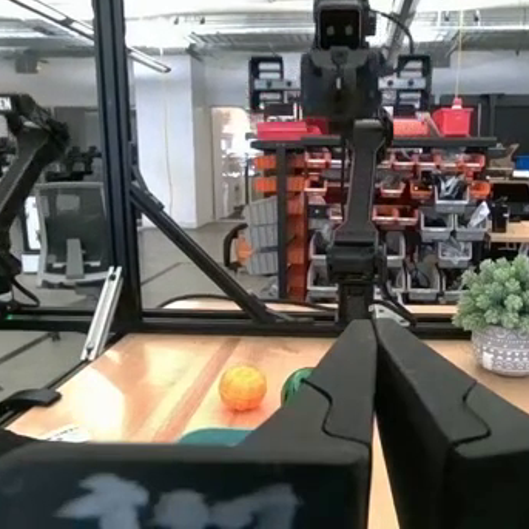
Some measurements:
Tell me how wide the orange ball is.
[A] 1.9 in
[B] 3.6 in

[A]

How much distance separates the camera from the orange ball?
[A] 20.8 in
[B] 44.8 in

[A]

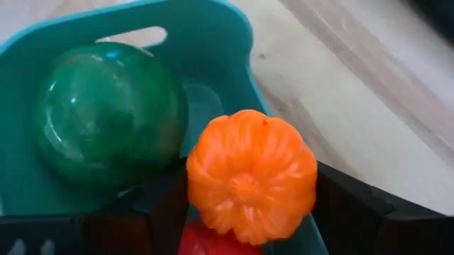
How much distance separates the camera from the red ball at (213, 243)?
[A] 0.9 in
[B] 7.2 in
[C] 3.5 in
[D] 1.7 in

[C]

